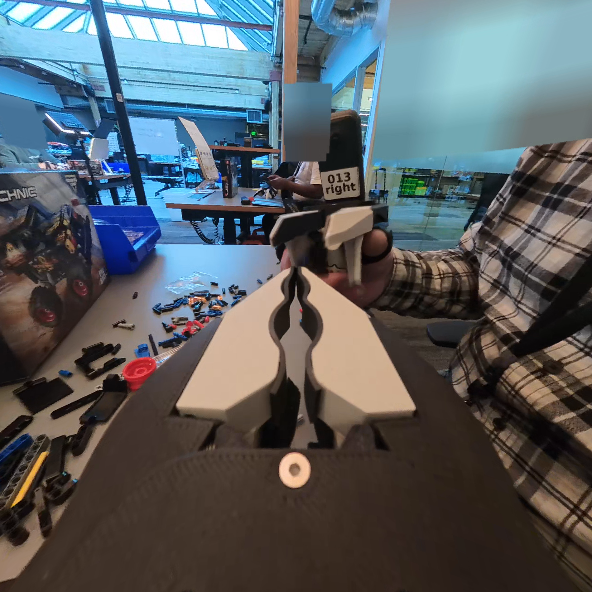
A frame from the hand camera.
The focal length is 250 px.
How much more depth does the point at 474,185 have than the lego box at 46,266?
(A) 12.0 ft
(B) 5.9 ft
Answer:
(A) 12.0 ft
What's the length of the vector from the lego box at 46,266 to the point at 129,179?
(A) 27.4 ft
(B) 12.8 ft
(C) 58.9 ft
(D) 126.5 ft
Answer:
(B) 12.8 ft
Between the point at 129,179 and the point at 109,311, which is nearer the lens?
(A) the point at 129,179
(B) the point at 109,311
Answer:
(B) the point at 109,311
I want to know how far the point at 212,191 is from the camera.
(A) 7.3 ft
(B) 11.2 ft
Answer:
(A) 7.3 ft
